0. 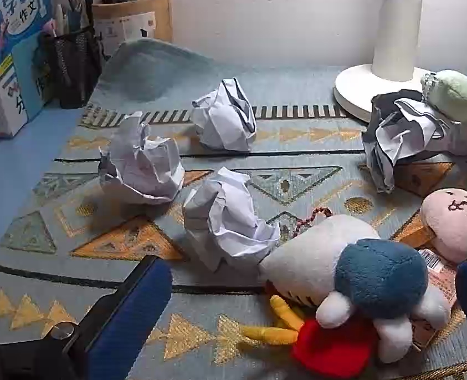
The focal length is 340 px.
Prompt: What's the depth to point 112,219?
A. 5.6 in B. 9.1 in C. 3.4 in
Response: B

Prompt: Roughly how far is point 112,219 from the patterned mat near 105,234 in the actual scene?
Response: 0.6 in

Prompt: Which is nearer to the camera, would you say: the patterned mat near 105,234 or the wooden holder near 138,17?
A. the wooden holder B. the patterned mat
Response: B

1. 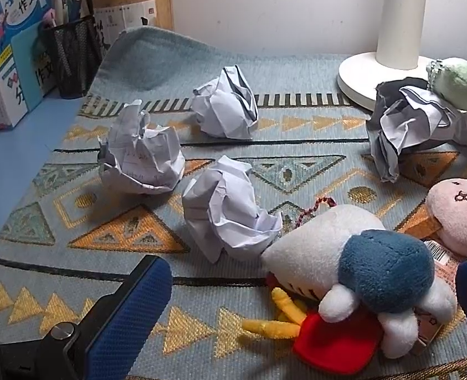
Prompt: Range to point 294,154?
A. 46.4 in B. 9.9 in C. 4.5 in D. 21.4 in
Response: B

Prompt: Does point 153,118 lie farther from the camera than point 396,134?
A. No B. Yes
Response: B

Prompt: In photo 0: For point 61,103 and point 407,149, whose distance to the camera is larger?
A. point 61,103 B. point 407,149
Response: A

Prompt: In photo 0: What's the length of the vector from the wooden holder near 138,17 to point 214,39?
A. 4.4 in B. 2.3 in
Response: A

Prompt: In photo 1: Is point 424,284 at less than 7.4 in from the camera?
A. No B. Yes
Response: B

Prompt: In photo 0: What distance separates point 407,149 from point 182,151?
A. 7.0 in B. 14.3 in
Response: A

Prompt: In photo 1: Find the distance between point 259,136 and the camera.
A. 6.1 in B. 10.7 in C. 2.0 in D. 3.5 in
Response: B

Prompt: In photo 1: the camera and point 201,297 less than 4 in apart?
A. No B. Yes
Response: A

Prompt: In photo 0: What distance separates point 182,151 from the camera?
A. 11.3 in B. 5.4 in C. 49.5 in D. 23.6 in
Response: A

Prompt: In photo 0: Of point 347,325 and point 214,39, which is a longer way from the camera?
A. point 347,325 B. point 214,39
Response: B

